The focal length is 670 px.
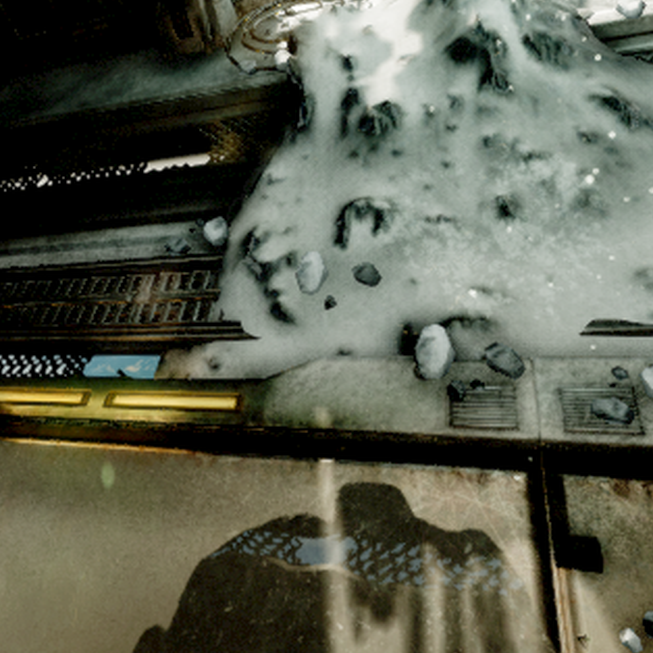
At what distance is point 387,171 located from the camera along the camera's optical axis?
3156 mm

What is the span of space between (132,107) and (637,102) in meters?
2.65

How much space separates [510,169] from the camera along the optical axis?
3.04 metres

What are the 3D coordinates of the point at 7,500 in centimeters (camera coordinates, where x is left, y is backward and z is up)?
(138, -282, -74)

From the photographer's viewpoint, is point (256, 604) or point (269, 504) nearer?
point (256, 604)

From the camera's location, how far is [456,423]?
102 inches

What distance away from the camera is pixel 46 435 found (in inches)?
118

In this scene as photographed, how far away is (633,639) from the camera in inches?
84.6

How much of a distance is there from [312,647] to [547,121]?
2.30 meters

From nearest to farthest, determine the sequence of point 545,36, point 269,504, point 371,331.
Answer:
1. point 269,504
2. point 371,331
3. point 545,36

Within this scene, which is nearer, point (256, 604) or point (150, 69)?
point (256, 604)

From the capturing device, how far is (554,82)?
3119 mm

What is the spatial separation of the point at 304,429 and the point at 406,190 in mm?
1182

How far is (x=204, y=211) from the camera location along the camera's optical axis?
3.73 metres

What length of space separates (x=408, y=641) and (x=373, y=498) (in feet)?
1.44

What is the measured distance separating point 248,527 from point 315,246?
126 centimetres

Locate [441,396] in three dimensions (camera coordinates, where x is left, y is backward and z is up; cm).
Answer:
(-39, -267, -23)

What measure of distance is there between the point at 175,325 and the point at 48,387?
0.68 meters

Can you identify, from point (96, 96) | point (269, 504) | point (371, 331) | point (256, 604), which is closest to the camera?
point (256, 604)

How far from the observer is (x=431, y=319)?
9.26 ft

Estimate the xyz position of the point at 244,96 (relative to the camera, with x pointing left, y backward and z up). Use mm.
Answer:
(471, -3649, 1328)

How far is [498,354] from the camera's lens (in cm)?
266

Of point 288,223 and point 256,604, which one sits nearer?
point 256,604
